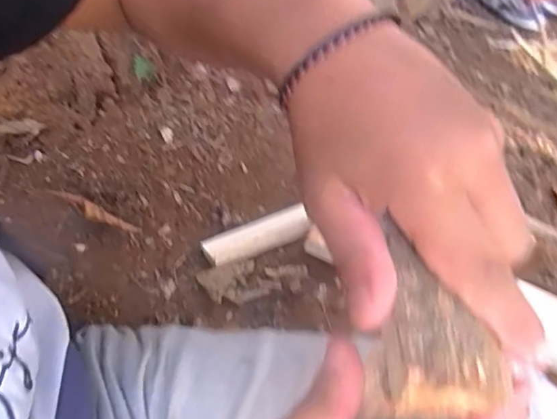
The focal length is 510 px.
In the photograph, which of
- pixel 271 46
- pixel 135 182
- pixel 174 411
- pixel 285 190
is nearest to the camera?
pixel 271 46

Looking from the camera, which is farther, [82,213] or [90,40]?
[90,40]

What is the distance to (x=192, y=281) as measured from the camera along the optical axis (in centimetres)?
66.2

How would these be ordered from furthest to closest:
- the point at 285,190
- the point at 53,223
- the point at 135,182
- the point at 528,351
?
the point at 285,190, the point at 135,182, the point at 53,223, the point at 528,351

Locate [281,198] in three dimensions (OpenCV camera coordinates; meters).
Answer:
(0.003, -0.017, 0.789)

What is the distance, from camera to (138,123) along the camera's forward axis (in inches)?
30.90

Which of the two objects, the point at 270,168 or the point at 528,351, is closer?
the point at 528,351

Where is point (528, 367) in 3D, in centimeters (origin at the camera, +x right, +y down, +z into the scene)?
(8.7, 5.5, 17.9)

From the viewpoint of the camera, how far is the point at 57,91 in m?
0.695

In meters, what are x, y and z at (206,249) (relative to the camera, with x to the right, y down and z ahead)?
(-0.099, 0.054, 0.686)

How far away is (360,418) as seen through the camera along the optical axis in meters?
0.200

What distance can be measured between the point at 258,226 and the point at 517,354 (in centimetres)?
54.7

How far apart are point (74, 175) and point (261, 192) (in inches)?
10.72

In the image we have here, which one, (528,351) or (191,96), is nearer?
(528,351)

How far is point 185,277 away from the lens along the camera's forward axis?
662 mm

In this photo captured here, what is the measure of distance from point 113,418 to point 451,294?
27.5 cm

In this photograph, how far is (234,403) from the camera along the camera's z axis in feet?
1.220

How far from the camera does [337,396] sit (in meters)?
0.197

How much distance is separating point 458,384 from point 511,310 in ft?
0.110

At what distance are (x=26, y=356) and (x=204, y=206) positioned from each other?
454 millimetres

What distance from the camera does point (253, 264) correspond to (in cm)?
69.7

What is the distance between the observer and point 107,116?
76.8 cm

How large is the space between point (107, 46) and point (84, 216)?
0.269 meters
